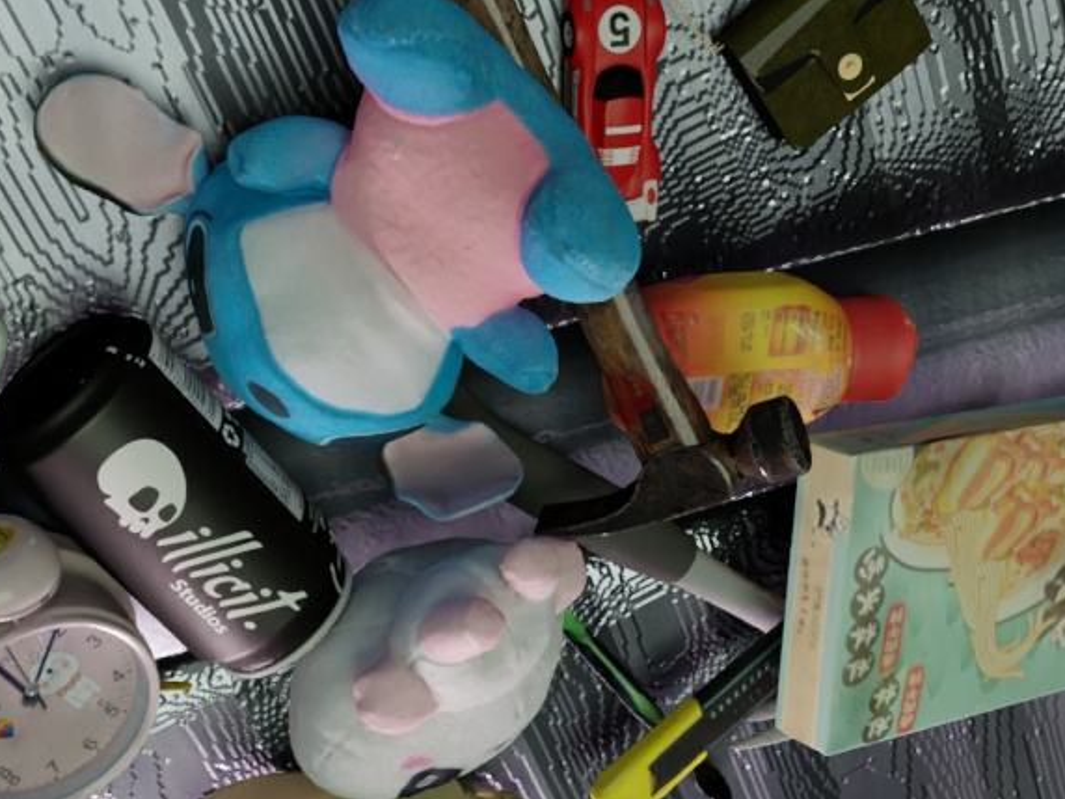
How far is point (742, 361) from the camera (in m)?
0.721
